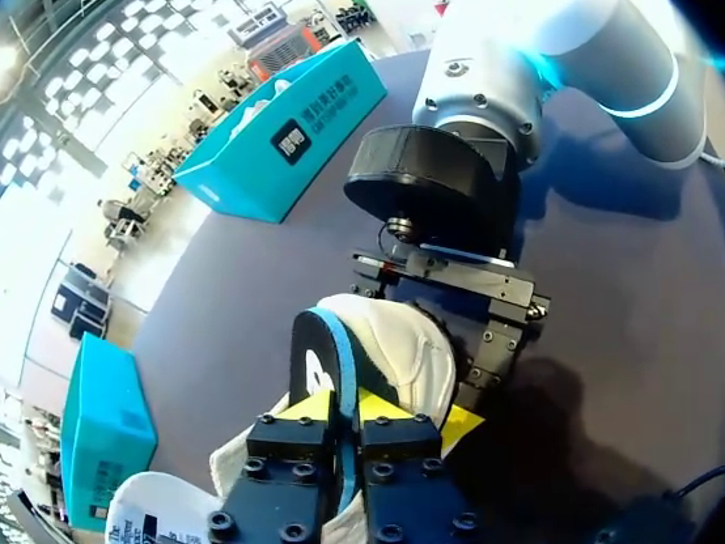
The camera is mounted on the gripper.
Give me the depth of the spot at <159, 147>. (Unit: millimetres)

4893

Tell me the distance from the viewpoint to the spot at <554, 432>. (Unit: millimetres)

127

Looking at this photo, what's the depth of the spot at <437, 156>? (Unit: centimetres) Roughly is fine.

9

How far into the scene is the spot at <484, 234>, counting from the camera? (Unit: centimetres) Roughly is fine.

12

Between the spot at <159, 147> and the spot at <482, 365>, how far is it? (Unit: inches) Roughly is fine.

298

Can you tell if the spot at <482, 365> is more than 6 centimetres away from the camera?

Yes.

